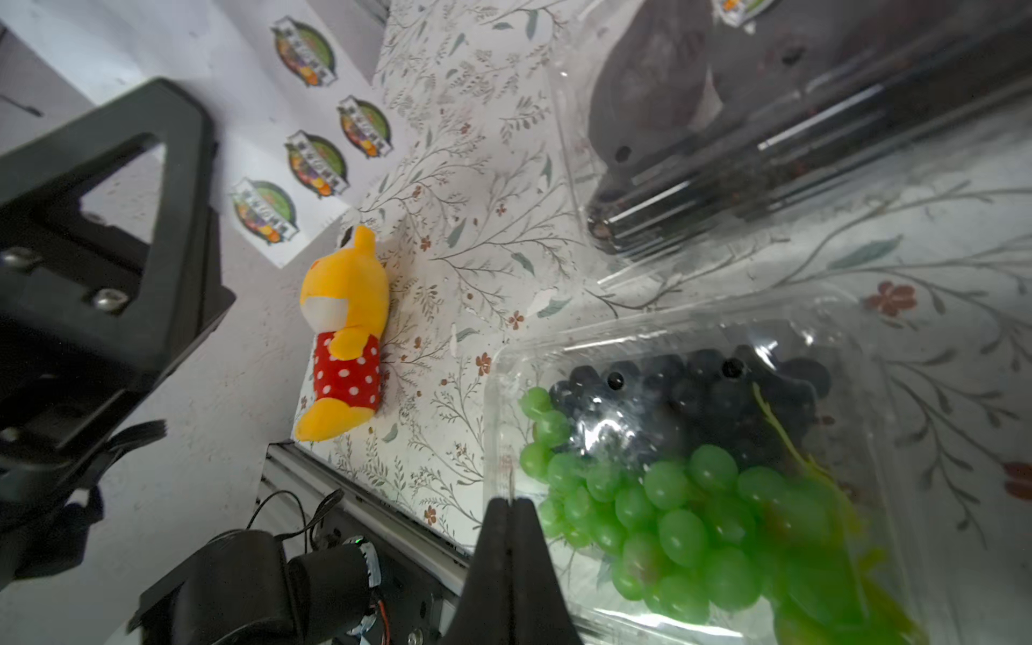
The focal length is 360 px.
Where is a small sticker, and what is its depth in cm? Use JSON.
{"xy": [363, 122], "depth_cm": 13.5}
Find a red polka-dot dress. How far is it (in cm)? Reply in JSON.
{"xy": [345, 379], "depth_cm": 34.6}
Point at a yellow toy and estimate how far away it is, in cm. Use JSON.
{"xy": [345, 294], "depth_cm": 35.8}
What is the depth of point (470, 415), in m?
0.31
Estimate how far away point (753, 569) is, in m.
0.13
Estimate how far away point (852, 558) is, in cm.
11.5
